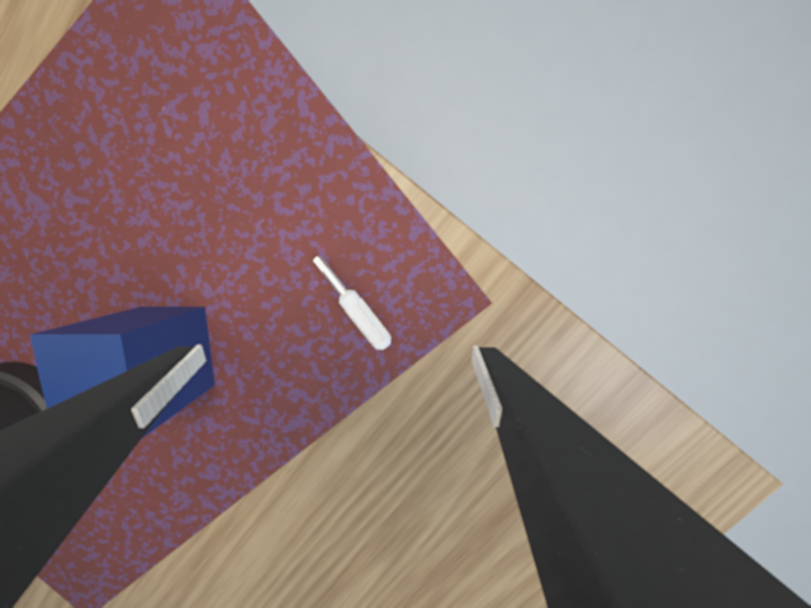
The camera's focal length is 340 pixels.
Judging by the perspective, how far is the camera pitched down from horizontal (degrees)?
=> 79
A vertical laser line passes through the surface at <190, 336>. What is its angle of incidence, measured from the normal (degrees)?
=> 90
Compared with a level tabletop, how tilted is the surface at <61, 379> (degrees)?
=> 0
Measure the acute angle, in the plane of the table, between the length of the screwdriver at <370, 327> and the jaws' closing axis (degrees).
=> 53
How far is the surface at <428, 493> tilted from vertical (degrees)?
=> 90
